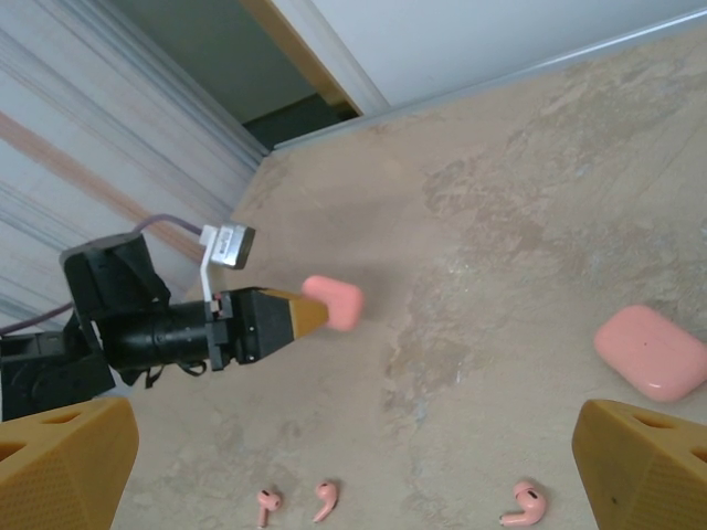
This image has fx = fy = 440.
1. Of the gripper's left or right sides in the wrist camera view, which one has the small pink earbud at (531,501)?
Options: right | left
right
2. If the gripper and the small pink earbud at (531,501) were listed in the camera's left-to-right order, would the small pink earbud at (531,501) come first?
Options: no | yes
no
